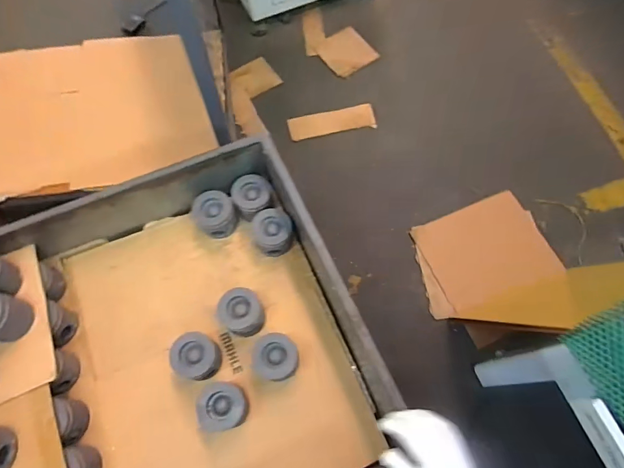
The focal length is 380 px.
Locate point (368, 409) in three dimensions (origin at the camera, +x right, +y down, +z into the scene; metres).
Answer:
(0.120, 0.374, 0.785)

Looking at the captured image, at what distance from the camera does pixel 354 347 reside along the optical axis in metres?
0.808

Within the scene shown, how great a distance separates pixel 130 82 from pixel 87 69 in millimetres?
172

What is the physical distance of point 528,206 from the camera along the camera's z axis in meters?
1.556

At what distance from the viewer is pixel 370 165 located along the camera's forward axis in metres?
1.776

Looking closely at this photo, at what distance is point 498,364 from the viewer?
1.198m

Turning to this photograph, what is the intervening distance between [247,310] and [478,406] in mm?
981

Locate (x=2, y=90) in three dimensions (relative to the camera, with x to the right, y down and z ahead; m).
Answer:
(-1.226, -0.560, 1.586)

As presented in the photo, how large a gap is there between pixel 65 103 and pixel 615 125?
232.2cm

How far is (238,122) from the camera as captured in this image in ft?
5.979

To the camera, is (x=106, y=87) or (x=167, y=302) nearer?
(x=167, y=302)

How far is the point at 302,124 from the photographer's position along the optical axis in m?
1.758

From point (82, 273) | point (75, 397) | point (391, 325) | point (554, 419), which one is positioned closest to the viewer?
point (75, 397)

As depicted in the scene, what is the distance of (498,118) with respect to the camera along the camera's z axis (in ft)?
4.976

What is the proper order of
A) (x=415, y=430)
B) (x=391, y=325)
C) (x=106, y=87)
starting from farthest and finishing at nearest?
(x=106, y=87) → (x=391, y=325) → (x=415, y=430)

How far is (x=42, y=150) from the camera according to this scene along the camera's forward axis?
1.536m

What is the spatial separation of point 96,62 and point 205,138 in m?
0.582

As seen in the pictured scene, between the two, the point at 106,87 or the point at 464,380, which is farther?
the point at 106,87

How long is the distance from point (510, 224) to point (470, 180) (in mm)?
243

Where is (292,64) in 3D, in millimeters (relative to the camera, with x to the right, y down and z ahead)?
(-93, -807, 1941)

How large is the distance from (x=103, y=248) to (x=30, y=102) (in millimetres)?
1067

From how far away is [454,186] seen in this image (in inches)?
65.31

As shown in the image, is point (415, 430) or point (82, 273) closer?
point (415, 430)
